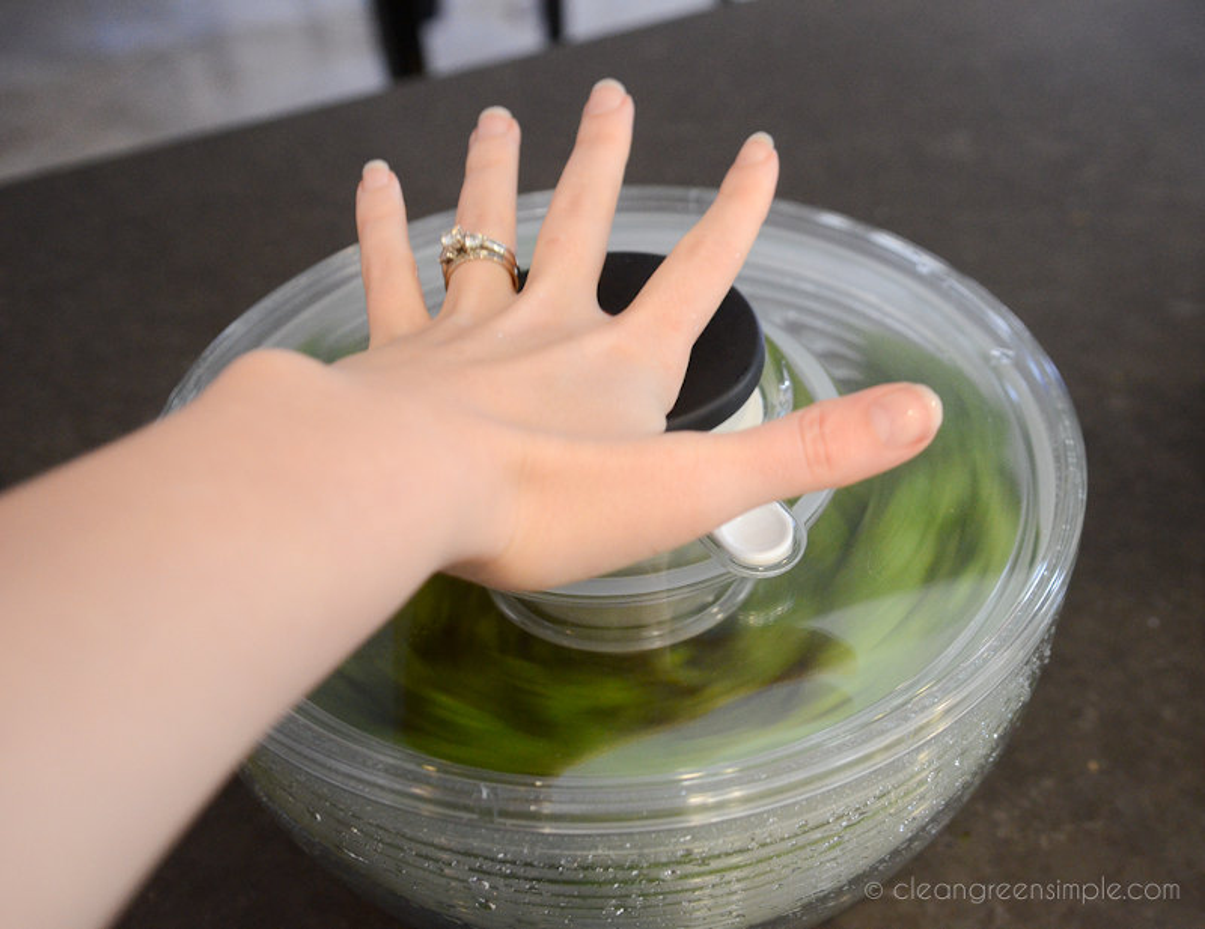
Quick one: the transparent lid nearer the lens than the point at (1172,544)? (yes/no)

Yes

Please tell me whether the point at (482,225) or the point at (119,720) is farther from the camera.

point at (482,225)

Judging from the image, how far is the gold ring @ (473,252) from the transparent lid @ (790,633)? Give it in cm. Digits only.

13.3

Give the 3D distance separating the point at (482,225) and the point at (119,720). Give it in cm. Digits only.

20.4

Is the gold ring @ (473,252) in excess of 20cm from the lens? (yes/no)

Yes

